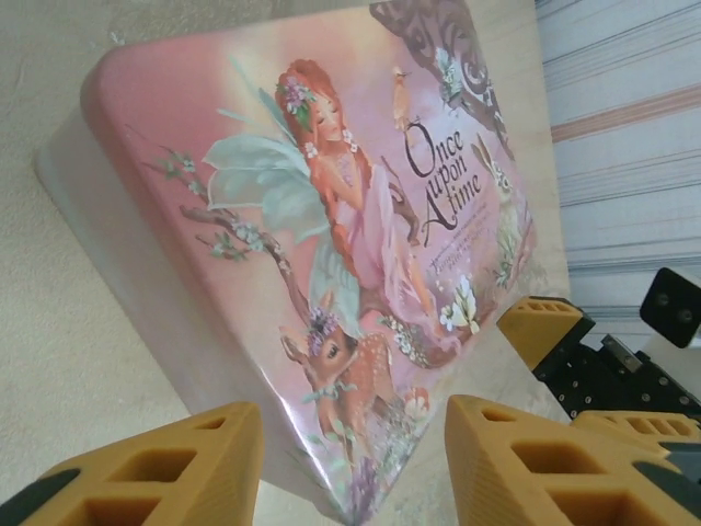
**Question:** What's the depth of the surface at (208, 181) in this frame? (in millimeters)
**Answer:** about 124 mm

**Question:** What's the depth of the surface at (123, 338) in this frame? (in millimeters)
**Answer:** about 182 mm

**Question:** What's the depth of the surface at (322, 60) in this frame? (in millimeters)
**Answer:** about 163 mm

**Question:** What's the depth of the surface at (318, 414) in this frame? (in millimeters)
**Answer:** about 148 mm

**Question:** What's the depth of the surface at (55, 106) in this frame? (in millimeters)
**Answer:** about 171 mm

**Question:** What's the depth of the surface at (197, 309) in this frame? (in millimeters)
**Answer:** about 132 mm

